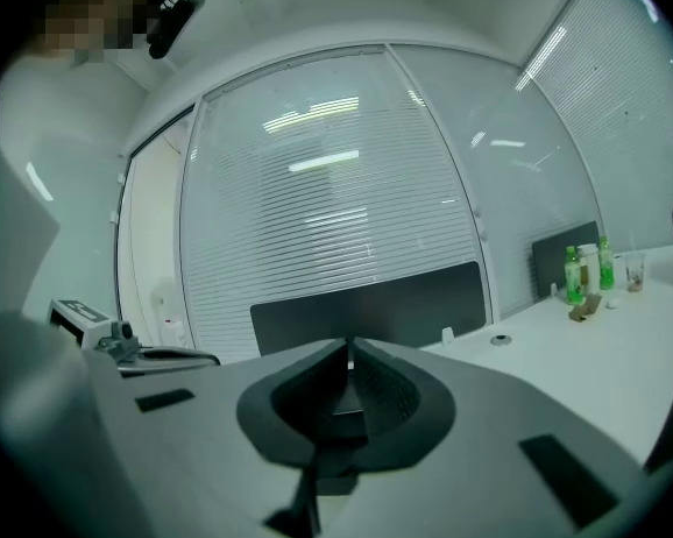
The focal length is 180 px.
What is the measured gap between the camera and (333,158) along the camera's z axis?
596 mm

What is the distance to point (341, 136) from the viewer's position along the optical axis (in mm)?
593

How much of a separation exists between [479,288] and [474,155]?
0.54 meters

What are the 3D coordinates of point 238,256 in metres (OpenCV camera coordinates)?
(-0.378, -0.042, 0.630)

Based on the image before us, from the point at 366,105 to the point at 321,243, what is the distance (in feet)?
2.17

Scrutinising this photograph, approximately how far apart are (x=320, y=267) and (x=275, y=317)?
22.8cm

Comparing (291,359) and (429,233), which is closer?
(291,359)

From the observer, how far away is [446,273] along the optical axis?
19.90 inches

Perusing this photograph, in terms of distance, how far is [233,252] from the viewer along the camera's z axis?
632 mm

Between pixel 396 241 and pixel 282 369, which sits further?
pixel 396 241

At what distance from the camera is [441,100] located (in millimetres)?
521

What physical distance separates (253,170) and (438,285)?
83.2 centimetres

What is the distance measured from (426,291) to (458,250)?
19.7 cm

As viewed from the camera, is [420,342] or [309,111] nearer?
[420,342]

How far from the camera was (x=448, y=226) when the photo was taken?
0.54 m

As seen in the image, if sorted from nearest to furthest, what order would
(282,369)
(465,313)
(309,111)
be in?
(282,369), (465,313), (309,111)

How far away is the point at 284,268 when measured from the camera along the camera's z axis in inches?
24.06

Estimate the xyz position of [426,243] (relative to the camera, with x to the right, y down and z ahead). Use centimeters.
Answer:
(30.9, -8.3, 55.1)

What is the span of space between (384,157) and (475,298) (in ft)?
1.99

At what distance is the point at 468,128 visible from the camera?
1.669 ft

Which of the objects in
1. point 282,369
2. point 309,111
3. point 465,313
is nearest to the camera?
point 282,369

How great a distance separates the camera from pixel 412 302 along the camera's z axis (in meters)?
0.52

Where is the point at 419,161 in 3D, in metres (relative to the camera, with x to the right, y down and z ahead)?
(0.315, -0.407, 0.550)
